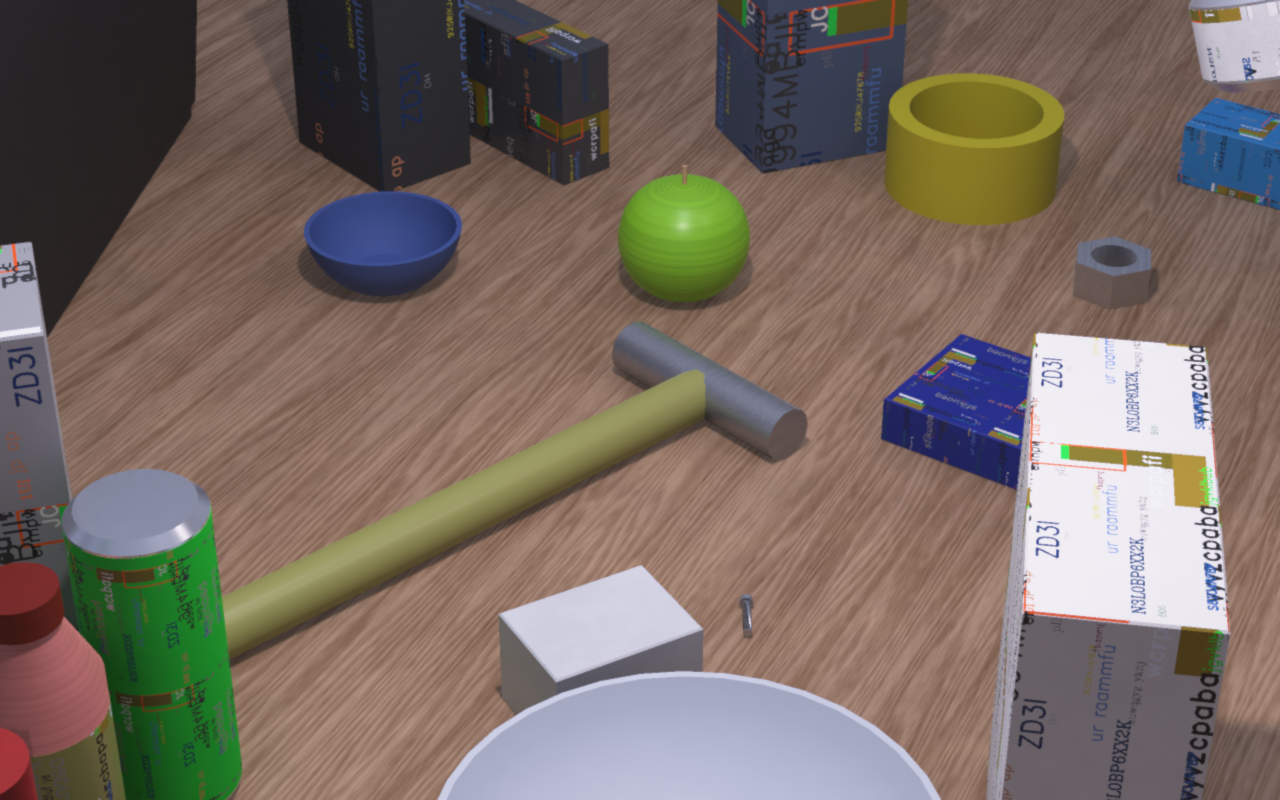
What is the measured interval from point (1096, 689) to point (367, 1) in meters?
0.713

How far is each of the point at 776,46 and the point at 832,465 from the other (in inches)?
12.47

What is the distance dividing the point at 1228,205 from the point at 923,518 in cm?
37.1

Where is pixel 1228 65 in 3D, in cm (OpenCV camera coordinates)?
(20.3, -11.5, 79.4)

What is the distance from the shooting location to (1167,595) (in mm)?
685

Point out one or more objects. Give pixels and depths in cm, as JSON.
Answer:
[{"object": "nut", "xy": [1112, 272], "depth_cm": 120.9}]

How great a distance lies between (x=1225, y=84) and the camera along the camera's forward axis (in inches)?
31.46

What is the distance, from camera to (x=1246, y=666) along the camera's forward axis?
0.966 m

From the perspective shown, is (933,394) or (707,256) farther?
(707,256)

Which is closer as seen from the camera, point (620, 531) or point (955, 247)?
point (620, 531)

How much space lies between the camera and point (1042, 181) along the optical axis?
1298 mm

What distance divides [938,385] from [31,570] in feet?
1.556

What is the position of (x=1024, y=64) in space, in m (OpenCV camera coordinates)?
(0.247, -0.216, 1.481)

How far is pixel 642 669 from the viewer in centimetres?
91.0

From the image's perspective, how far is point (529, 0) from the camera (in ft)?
5.150

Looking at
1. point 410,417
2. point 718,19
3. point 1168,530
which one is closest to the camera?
point 1168,530

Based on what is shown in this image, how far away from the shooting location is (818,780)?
34.26 inches

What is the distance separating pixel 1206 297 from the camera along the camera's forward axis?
1228 millimetres
